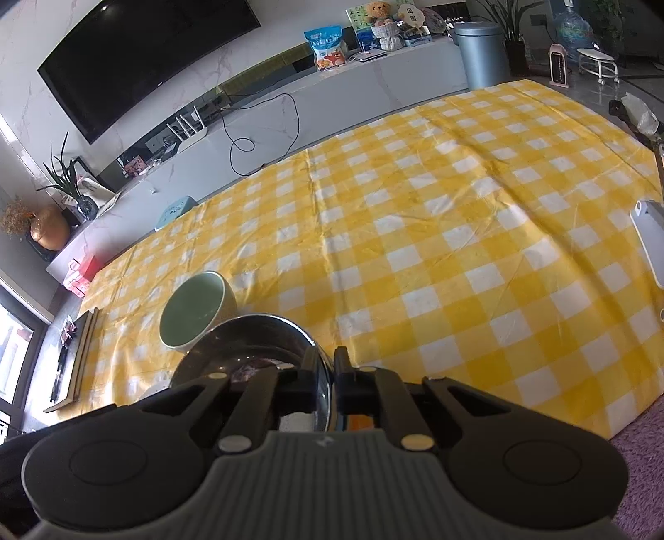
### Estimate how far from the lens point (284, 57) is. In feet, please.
4.5 feet

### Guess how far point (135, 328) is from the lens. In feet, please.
1.4 feet

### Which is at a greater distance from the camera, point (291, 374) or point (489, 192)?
Point (489, 192)

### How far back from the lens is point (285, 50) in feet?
4.4 feet

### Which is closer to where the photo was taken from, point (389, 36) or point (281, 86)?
Point (389, 36)

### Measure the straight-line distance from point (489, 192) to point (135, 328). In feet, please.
1.8 feet

